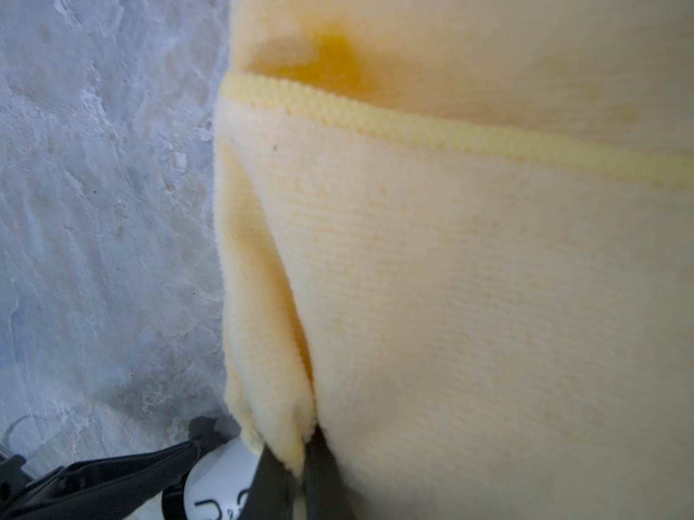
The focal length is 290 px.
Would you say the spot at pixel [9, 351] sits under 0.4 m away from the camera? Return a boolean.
true
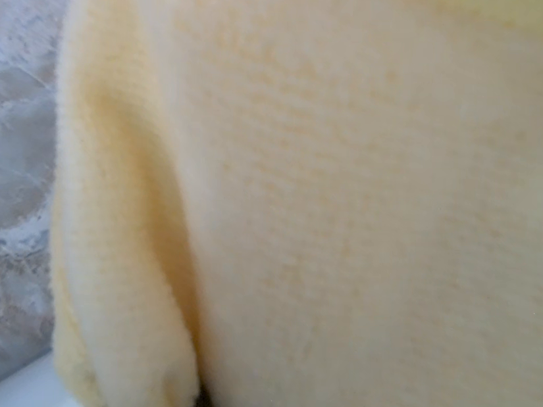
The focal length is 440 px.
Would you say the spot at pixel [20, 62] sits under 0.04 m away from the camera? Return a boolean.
false
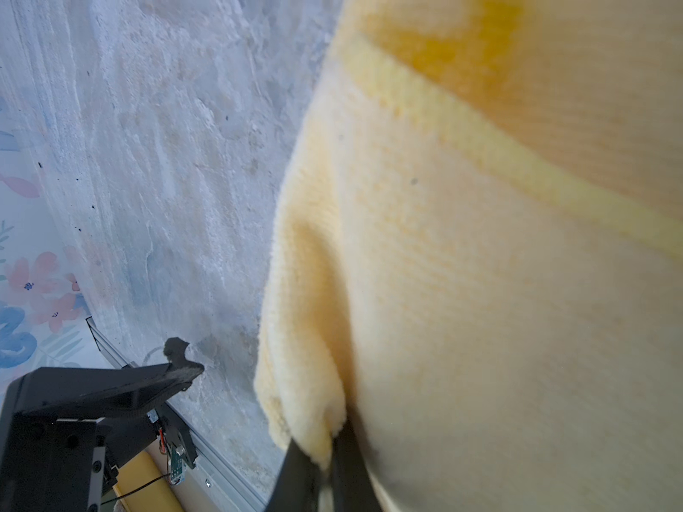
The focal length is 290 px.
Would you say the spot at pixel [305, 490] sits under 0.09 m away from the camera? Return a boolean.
true
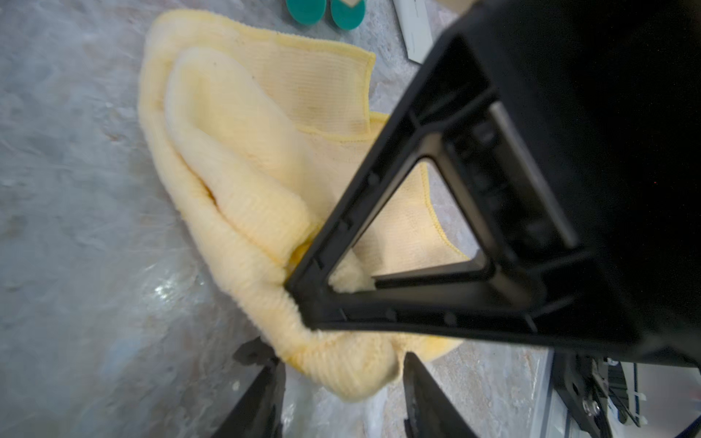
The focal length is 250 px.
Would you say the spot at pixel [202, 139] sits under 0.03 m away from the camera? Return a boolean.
false
